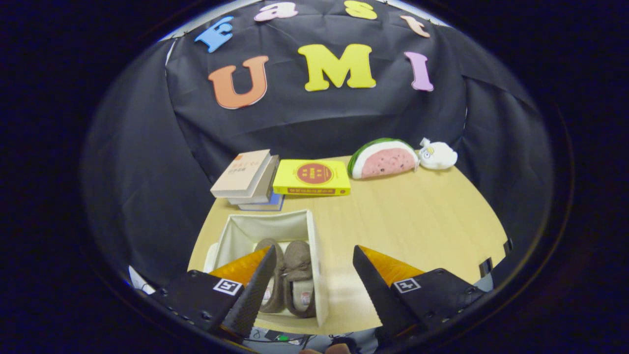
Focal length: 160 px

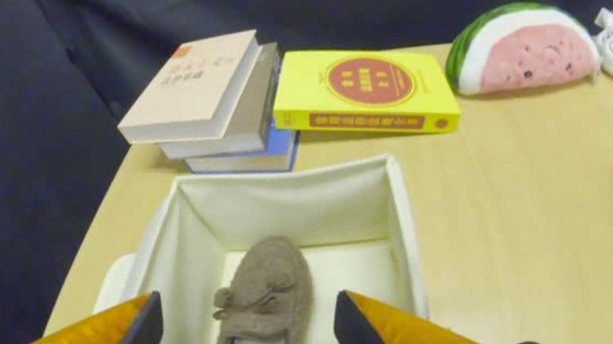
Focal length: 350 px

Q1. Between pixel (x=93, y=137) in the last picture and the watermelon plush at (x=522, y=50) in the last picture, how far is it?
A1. 104.1 cm

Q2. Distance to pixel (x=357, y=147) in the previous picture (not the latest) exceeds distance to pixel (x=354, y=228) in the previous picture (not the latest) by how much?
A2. 42.0 cm

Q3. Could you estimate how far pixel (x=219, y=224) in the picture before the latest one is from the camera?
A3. 47.7 cm

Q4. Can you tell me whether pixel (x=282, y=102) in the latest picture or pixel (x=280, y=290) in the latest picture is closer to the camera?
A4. pixel (x=280, y=290) in the latest picture

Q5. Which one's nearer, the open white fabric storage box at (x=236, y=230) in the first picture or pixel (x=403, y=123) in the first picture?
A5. the open white fabric storage box at (x=236, y=230) in the first picture

